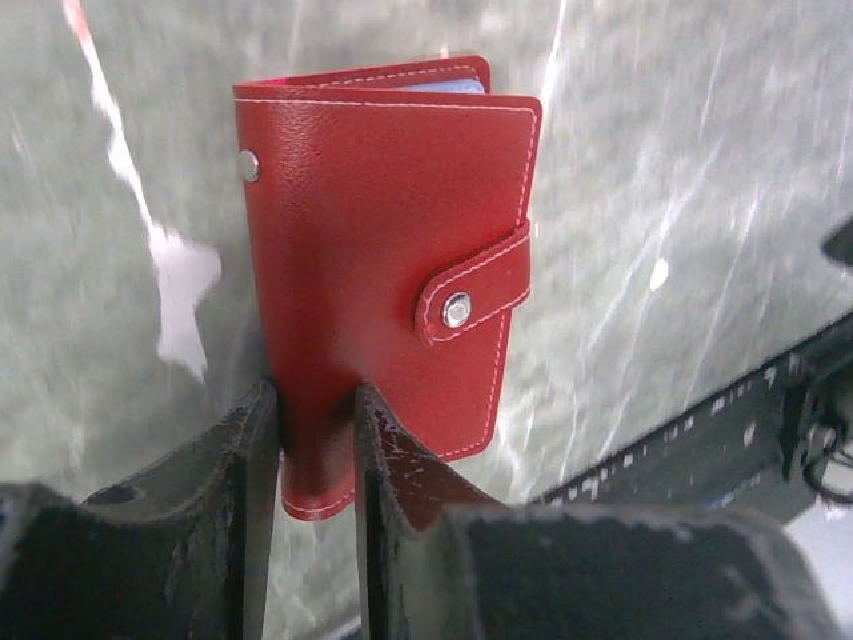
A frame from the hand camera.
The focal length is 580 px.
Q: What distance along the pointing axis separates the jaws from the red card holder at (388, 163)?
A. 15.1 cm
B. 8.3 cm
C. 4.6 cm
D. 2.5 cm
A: D
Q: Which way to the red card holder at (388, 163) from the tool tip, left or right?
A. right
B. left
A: A
